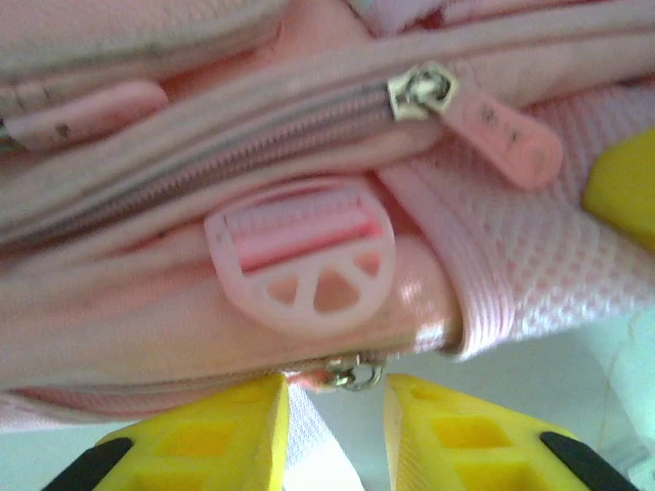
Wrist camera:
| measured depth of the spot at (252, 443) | 6.3 centimetres |
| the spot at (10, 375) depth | 8.2 centimetres |
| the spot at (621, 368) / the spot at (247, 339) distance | 24.2 centimetres |
